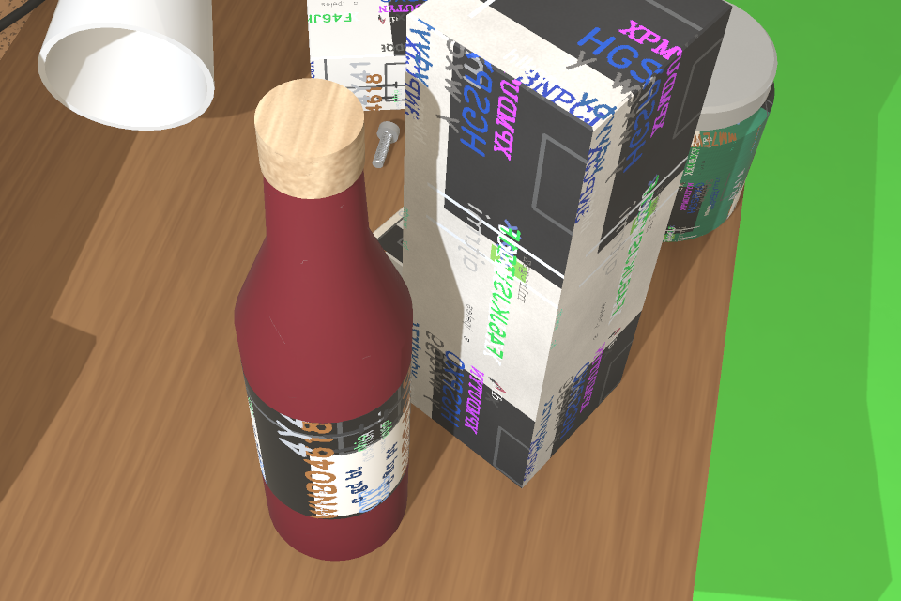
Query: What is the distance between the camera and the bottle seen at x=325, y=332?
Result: 37.6 centimeters
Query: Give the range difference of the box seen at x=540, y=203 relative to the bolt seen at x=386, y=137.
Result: -24.9 centimeters
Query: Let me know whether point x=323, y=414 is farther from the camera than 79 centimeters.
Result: no
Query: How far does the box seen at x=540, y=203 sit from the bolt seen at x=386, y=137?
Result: 26.2 centimeters
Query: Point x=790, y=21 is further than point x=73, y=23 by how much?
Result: 128.1 centimeters
